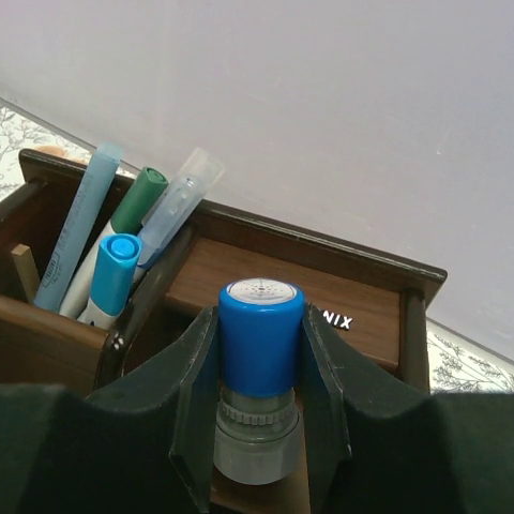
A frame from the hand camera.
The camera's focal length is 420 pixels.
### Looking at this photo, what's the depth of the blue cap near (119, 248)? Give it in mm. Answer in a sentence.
The camera is separated from the blue cap near (119, 248) by 127 mm.

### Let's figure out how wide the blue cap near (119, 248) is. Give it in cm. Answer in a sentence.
To fit around the blue cap near (119, 248), the fingers should spread 1.2 cm.

